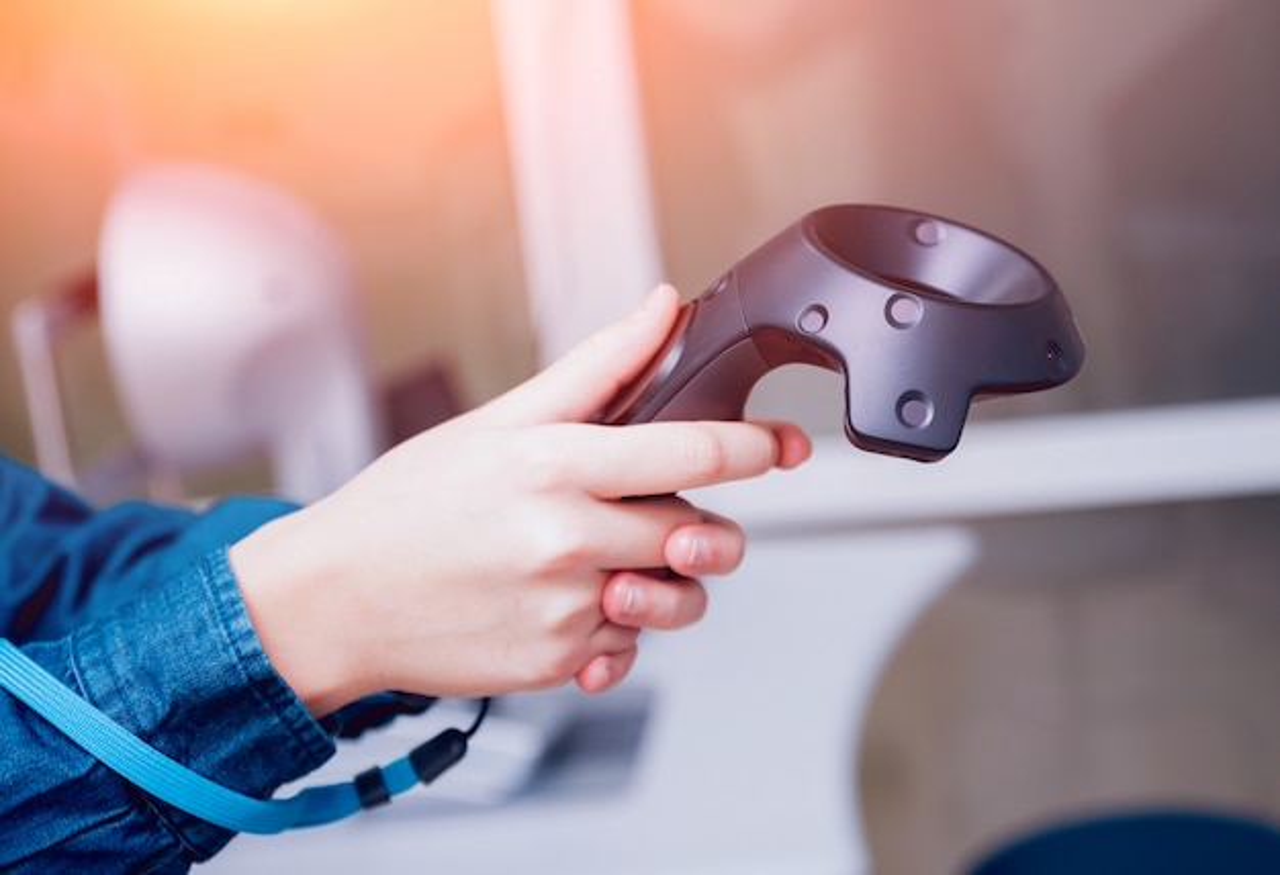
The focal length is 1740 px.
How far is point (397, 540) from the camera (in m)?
0.58
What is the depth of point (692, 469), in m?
0.58
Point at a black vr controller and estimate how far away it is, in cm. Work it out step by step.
Position in the image: (867, 328)
Endpoints: (602, 413), (1068, 311)
Apparent span = √((1068 - 602)² + (413 - 311)²) = 477 px
True span ≈ 15.5 cm
Distance from the camera = focal length × true span / apparent span = 1740 × 15.5 / 477 = 56.5 cm
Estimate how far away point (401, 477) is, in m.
0.59
